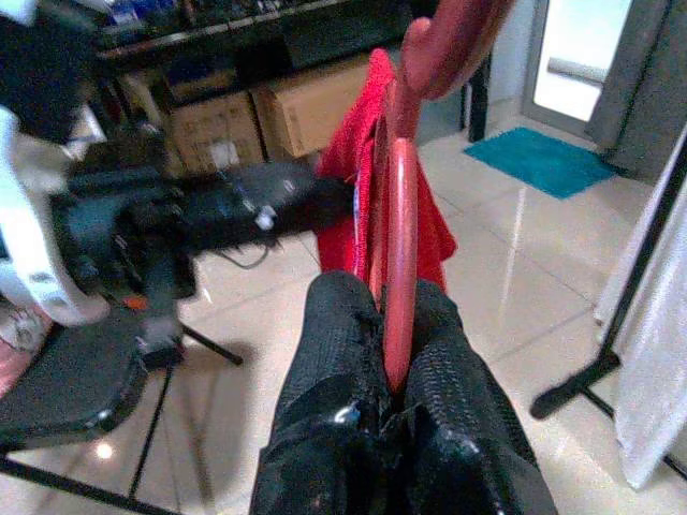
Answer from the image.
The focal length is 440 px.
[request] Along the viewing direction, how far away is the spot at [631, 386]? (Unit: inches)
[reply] Close to 31.7 in.
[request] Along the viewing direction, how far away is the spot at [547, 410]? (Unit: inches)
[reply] Close to 34.9 in.
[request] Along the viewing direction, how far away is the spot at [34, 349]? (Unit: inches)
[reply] Close to 30.8 in.
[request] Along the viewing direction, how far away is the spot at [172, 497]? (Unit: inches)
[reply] Close to 35.9 in.
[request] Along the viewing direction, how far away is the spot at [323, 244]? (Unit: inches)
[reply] Close to 7.7 in.
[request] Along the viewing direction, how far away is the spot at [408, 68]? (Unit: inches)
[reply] Close to 2.4 in.
